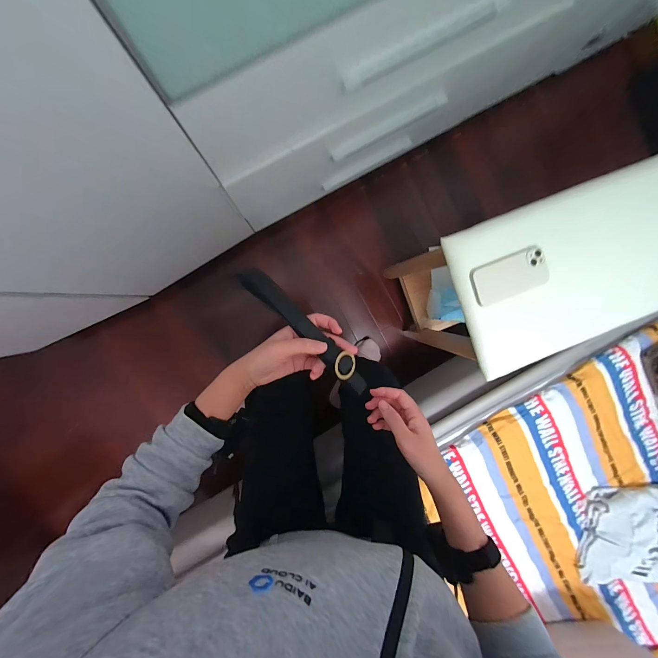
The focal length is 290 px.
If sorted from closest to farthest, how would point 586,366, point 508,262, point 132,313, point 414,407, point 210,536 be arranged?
point 414,407 < point 508,262 < point 210,536 < point 586,366 < point 132,313

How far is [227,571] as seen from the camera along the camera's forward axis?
8.88 inches

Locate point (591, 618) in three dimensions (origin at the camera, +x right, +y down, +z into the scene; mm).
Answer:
(709, 781, 781)

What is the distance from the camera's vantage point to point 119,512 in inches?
12.09

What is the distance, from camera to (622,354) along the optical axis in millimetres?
721

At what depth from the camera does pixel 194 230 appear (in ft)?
2.588

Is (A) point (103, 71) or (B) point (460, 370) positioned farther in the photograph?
(B) point (460, 370)

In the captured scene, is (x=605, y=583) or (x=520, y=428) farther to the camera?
(x=605, y=583)

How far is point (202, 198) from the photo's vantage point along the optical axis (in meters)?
0.750

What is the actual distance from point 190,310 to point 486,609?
111.5 cm

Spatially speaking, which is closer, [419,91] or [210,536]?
[419,91]

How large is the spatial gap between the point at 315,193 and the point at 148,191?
0.457 m

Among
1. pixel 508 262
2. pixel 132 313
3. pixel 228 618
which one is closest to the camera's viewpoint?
pixel 228 618

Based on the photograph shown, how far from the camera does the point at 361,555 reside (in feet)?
0.885

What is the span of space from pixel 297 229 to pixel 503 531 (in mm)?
1084

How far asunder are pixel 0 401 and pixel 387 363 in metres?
1.551

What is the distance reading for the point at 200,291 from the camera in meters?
1.076

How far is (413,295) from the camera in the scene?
97.8 centimetres

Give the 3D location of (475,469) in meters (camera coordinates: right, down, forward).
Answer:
(0.352, 0.338, 0.697)

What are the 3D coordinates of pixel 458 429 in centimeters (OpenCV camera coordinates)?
(32.7, 25.5, 73.0)

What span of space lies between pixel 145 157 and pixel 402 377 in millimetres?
995

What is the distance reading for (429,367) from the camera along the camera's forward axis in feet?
3.399

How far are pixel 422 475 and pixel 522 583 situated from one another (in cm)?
68.3
